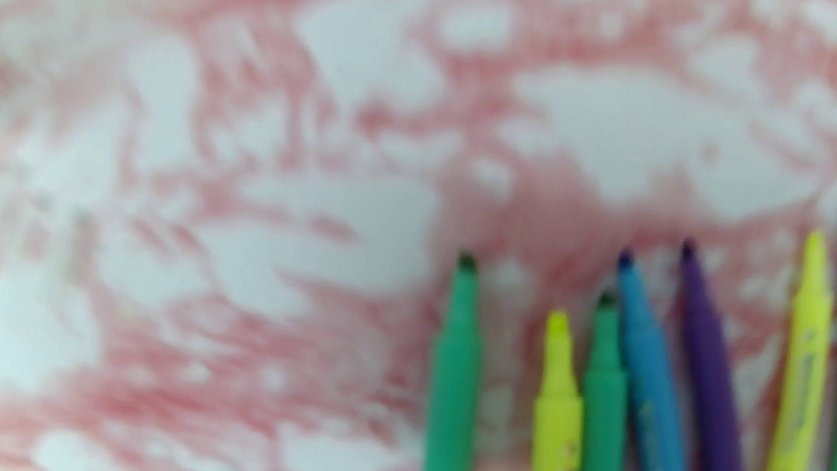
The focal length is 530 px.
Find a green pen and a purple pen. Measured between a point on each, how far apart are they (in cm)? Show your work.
Green pen: pixel (454, 391), depth ≈ 15.4 cm
Purple pen: pixel (718, 426), depth ≈ 14.1 cm
Offset across the image ≈ 8.7 cm
Depth offset = 15.4 − 14.1 = 1.3 cm
Distance = √(offset across the image² + depth offset²) = √(8.7² + 1.3²) = 8.8 cm
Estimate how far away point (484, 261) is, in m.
0.171
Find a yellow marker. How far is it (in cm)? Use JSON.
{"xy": [558, 405], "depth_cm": 14.9}
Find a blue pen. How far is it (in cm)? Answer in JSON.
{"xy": [645, 352], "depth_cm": 14.8}
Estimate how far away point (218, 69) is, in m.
0.196
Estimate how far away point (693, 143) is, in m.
0.169
